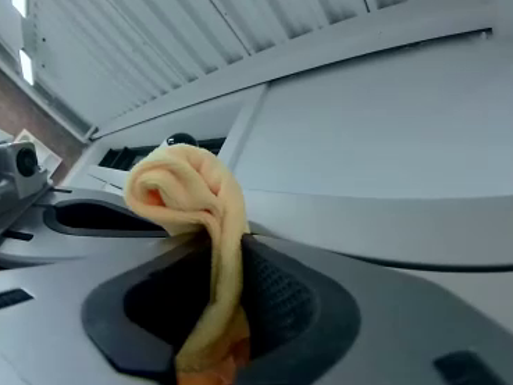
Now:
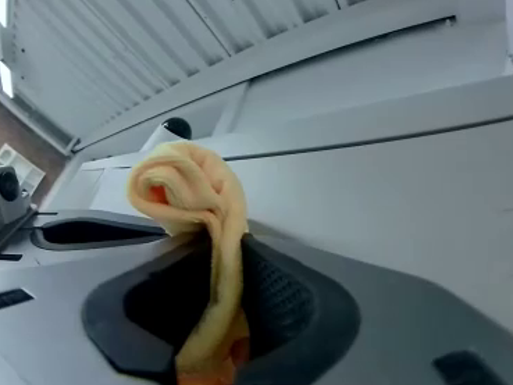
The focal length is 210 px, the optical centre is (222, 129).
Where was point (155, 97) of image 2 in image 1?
[172, 93]
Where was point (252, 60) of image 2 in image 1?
[273, 60]
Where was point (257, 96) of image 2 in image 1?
[278, 98]
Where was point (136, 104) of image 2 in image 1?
[154, 98]
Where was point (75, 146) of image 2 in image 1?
[93, 134]
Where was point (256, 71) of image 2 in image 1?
[277, 73]
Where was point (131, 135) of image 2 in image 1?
[148, 128]
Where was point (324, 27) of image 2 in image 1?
[351, 30]
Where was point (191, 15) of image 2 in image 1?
[211, 12]
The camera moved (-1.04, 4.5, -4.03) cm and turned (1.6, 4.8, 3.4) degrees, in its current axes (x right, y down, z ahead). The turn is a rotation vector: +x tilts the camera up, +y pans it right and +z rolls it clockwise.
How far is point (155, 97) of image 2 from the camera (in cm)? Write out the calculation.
Same point in image 1: (172, 93)
Lens distortion: small
With the camera's turn undone = (172, 93) rotated by (-1.6, -4.8, -3.4) degrees = (151, 102)
Parallax in y = 102 - 97 = 5 px, too small to triangulate
Depth by eye ~ 202.8 cm
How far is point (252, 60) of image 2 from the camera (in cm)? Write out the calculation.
Same point in image 1: (273, 60)
Lens distortion: small
With the camera's turn undone = (273, 60) rotated by (-1.6, -4.8, -3.4) degrees = (250, 65)
Parallax in y = 65 - 60 = 5 px, too small to triangulate
Depth by eye ~ 117.7 cm
